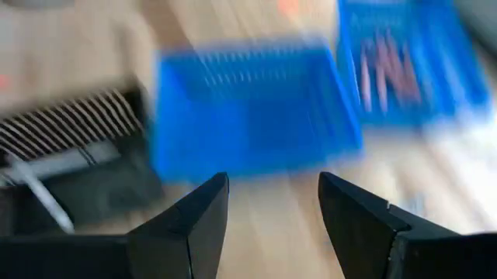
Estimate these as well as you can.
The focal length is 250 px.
**Does the blue basket located at (254, 117) lie on the left-hand or right-hand side of the gripper?**
Left

**Distance of the blue basket located at (254, 117) from the lens?**
253 millimetres

